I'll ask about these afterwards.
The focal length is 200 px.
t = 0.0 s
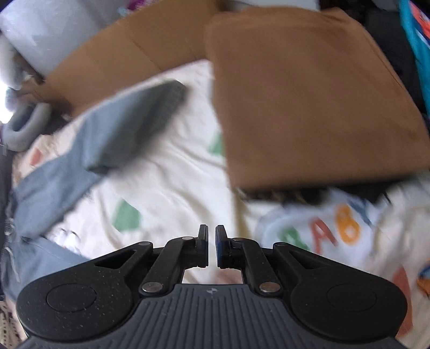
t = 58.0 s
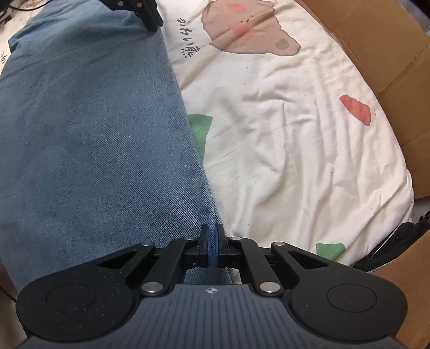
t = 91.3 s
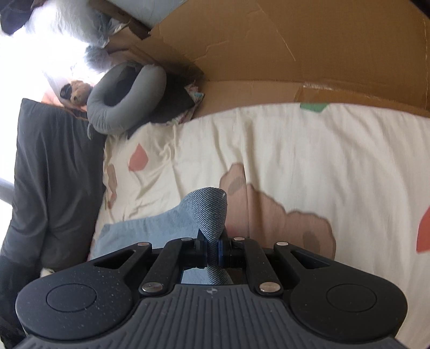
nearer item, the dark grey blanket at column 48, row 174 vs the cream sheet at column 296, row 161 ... the cream sheet
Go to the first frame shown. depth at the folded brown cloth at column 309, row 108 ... 183 millimetres
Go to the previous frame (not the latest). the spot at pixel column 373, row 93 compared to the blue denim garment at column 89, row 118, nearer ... the blue denim garment at column 89, row 118
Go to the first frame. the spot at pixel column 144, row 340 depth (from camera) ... 35 millimetres
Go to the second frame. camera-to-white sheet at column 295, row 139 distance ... 215 millimetres
